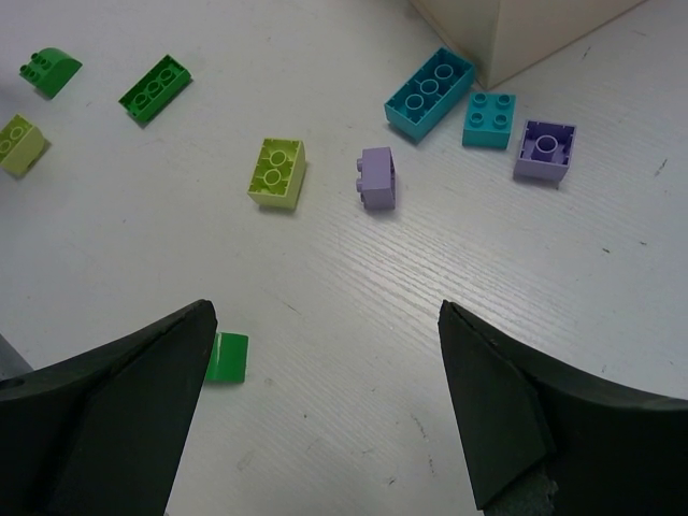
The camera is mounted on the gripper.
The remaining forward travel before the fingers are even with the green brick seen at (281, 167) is 0.171 m.
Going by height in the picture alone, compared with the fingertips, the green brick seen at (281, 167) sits higher.
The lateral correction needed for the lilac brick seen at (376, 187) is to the right.
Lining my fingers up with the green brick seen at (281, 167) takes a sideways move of 0.042 m left.
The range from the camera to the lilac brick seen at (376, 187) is 0.278 m.
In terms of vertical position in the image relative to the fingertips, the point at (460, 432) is further down.
